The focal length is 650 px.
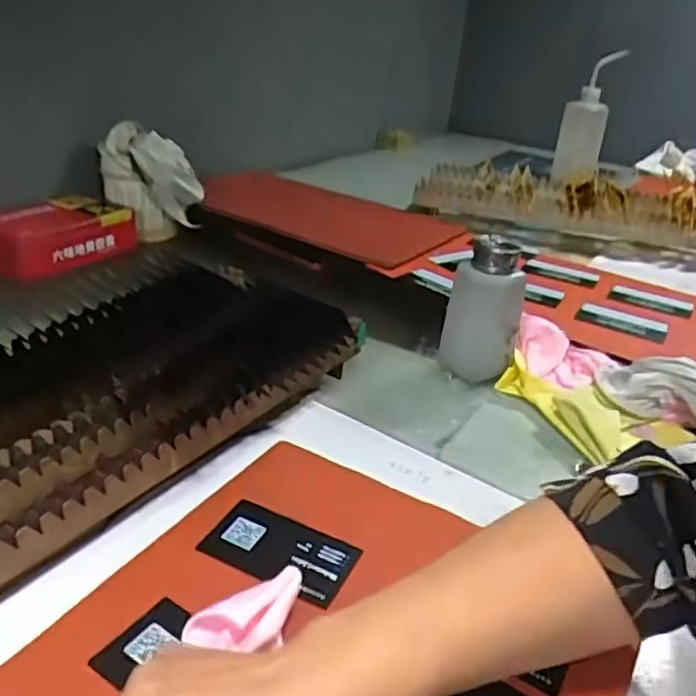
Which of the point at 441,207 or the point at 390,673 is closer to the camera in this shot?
the point at 390,673

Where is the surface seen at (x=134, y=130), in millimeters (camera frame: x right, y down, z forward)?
(-285, -290, 867)

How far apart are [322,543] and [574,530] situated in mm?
165

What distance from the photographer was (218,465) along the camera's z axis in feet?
1.550

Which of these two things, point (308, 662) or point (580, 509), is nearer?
point (308, 662)

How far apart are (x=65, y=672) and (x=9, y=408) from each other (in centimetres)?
21.8

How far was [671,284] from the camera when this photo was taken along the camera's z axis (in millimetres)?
787

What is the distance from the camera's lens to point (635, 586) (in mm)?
279

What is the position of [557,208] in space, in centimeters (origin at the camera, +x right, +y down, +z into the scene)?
(29.7, -19.7, 92.0)

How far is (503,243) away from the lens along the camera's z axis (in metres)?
0.579

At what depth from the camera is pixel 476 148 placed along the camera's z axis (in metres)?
1.677

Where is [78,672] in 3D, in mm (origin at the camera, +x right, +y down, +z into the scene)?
(-128, 155, 310)

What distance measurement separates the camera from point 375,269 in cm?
76.8

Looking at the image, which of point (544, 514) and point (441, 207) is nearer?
point (544, 514)

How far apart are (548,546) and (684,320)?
53.0 cm

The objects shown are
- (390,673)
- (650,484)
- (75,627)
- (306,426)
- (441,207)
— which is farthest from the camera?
(441,207)

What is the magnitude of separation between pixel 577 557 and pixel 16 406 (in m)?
0.388

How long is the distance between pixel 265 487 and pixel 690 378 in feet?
1.172

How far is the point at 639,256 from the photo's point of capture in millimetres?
890

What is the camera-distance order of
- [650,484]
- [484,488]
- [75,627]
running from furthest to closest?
[484,488], [75,627], [650,484]

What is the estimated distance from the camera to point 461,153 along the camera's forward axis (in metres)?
1.673

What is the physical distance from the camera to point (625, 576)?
0.912 feet

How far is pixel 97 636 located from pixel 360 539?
0.508ft
